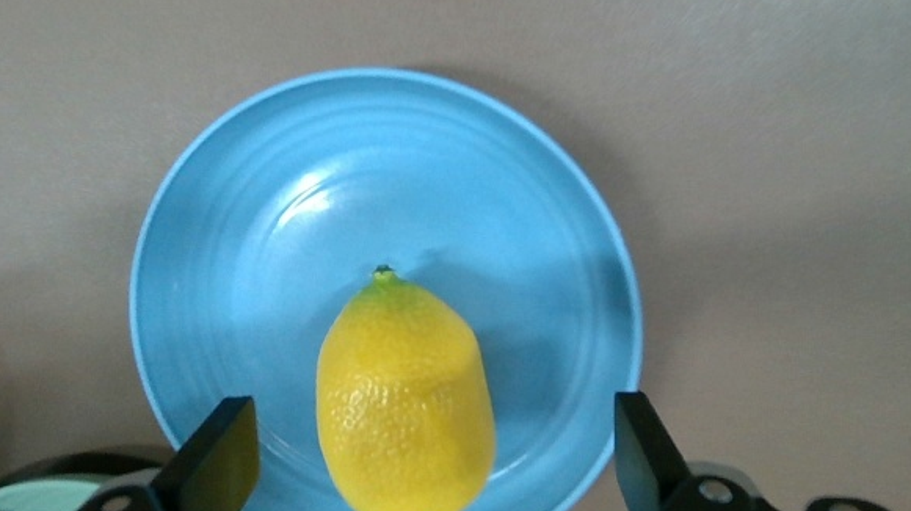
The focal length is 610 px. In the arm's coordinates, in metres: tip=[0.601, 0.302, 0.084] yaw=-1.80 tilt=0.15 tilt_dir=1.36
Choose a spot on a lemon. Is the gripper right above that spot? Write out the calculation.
Lemon: pixel (405, 420)
Spot straight below the gripper: (464, 337)
Error right in the image ≈ -0.016 m
Error up in the image ≈ -0.020 m
Image right, in the arm's axes = (cos(yaw), sin(yaw)) = (cos(-1.80), sin(-1.80)) = (-0.227, -0.974)
Image up, in the arm's axes = (-sin(yaw), cos(yaw)) = (0.974, -0.227)
Move = error right * image right + error up * image up = -0.016 * (-0.227, -0.974) + (-0.020) * (0.974, -0.227) = (-0.016, 0.020) m
Goal = tip + move = (0.601, 0.302) + (-0.016, 0.020) = (0.585, 0.322) m
Distance to move = sqrt((-0.016)^2 + 0.020^2) = 0.026 m
Lined up (within 0.02 m)? 0.026 >= 0.02, so no
